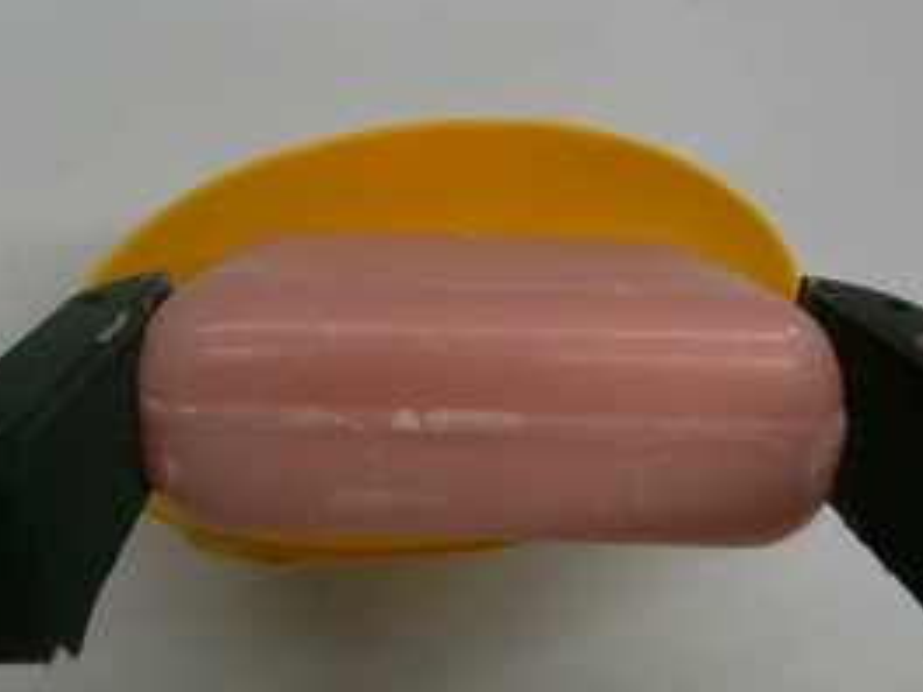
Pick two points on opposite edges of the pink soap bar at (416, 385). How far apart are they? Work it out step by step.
Physical span ≈ 7.1 cm
Edges: (141, 378), (840, 398)
Span in pixels = √((840 - 141)² + (398 - 378)²) = 699 px
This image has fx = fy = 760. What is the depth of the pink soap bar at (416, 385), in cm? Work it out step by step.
Distance from the camera = focal length × physical span / span in pixels = 760 × 7.1 / 699 = 7.7 cm
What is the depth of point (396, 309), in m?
0.08
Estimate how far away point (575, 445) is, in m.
0.07
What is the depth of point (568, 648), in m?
0.16
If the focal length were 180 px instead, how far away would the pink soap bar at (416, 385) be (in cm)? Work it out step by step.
Distance from the camera = focal length × physical span / span in pixels = 180 × 7.1 / 699 = 1.8 cm
